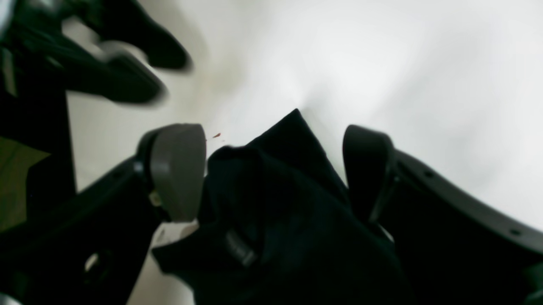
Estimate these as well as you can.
Input: Find the distance between the spot at pixel column 245, row 101 and the camera. Use cm.
Output: 28.6cm
Input: Find the distance between the spot at pixel column 425, row 86 and the camera. Use cm.
Output: 24.3cm
Input: Find the distance between the spot at pixel column 468, row 36 and the camera. Use cm.
Output: 25.0cm
Input: Find the distance between the spot at pixel column 258, row 70 and the camera. Use cm.
Output: 29.6cm
Input: Find the distance between the spot at pixel column 160, row 286 and the camera. Use cm.
Output: 23.9cm
Input: Find the distance between the spot at pixel column 501, row 90 and the camera. Use cm.
Output: 22.6cm
